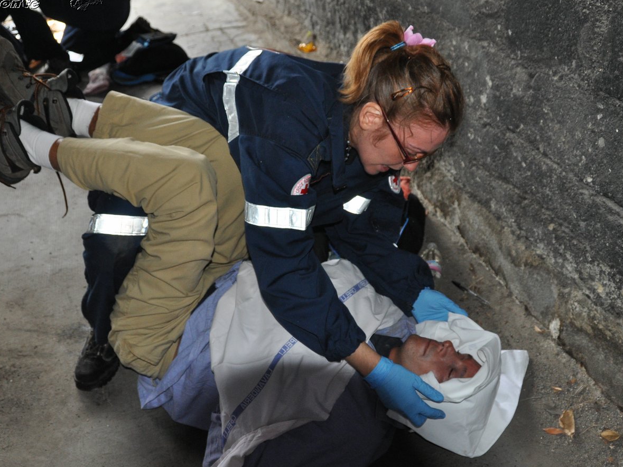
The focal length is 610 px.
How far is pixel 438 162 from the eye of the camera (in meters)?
2.82

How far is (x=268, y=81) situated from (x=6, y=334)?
59.9 inches

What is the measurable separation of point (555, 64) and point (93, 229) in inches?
61.8

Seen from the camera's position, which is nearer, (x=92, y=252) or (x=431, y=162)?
(x=92, y=252)

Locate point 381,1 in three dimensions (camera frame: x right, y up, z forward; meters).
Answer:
(0.34, 1.13, 3.03)

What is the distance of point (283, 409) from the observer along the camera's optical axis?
6.22 feet

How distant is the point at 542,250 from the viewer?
222 centimetres

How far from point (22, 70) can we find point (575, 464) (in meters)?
2.42

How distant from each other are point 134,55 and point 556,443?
354 centimetres

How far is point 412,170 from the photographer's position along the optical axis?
119 inches

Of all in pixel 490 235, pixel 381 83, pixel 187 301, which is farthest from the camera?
pixel 490 235

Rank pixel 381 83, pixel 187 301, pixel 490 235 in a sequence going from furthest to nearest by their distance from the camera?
pixel 490 235 > pixel 187 301 > pixel 381 83

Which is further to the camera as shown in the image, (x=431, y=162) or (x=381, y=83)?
(x=431, y=162)

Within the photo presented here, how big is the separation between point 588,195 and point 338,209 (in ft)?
2.60

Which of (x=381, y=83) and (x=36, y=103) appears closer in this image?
(x=381, y=83)

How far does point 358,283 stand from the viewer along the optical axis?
2.19 meters

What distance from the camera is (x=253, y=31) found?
17.0 ft

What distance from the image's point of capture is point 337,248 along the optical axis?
7.77 feet

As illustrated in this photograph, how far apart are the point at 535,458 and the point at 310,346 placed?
0.79 metres

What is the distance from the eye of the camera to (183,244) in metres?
1.88

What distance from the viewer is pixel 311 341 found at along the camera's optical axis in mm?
1805

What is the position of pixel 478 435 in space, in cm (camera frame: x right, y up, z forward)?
(53, -64, 193)

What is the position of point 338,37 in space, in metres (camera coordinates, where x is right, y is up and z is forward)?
(0.17, 1.23, 3.88)
